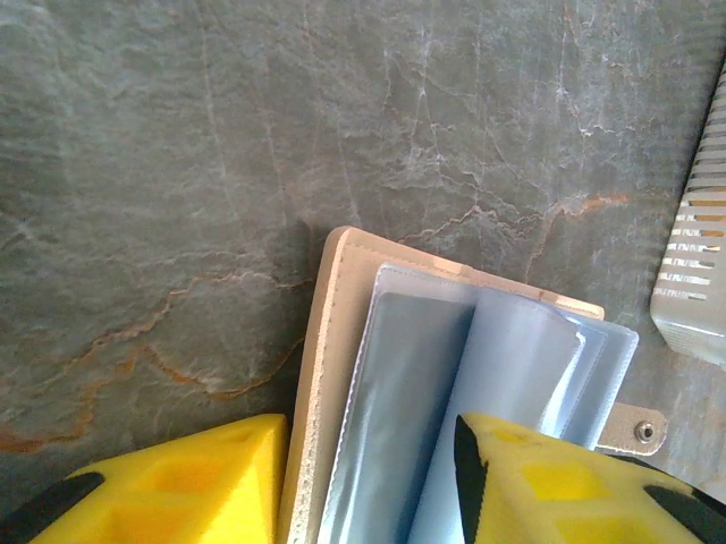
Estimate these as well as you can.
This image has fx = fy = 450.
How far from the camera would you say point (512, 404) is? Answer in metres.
That's 0.110 m.
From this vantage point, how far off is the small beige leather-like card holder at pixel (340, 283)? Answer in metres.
Somewhere near 0.089 m.
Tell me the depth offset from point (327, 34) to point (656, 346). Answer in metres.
Something like 0.199 m.
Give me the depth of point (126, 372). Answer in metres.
About 0.074 m.
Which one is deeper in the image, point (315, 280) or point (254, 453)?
The farther one is point (315, 280).
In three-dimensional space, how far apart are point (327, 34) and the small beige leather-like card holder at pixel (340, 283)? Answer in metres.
Looks like 0.051 m.
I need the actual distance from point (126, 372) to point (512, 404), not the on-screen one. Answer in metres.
0.086 m
